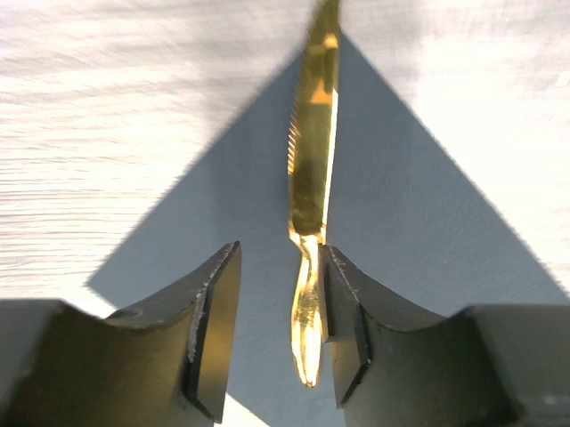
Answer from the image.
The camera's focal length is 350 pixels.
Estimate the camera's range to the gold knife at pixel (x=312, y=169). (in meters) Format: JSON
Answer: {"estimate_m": 0.164}
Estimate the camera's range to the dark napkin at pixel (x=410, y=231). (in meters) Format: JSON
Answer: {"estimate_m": 0.177}
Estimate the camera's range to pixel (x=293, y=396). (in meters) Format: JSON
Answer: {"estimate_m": 0.228}
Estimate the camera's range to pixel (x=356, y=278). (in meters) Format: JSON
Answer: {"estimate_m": 0.105}
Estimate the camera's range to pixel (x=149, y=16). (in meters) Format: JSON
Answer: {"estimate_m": 0.150}
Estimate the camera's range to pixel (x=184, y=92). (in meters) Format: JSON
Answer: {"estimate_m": 0.161}
